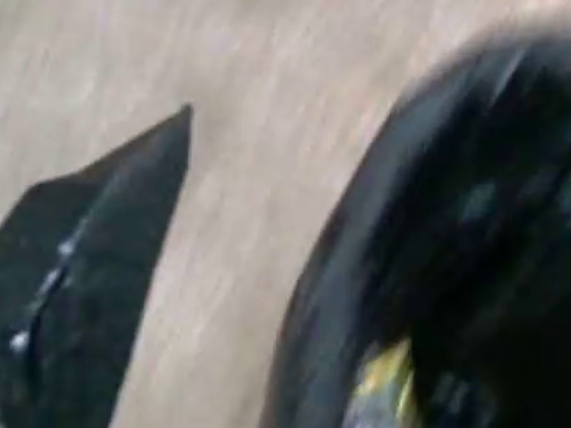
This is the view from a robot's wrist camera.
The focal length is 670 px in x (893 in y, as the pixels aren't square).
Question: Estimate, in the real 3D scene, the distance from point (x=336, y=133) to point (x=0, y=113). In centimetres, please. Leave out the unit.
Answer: 23.1

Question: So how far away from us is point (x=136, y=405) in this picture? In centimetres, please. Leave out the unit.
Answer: 41.7

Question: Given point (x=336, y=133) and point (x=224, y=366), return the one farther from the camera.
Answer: point (x=336, y=133)

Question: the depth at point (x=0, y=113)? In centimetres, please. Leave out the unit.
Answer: 46.0

